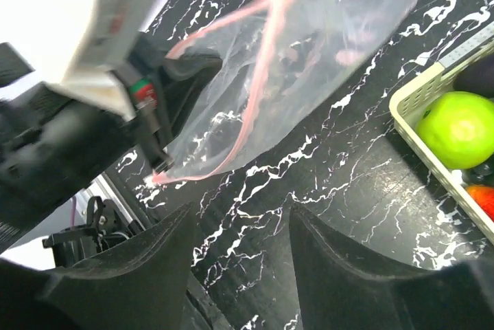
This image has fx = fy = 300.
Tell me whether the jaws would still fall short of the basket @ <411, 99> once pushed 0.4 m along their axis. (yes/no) No.
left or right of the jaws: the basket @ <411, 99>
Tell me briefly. Right, judging by the image.
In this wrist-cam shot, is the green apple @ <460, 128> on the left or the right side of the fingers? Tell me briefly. Looks like right.
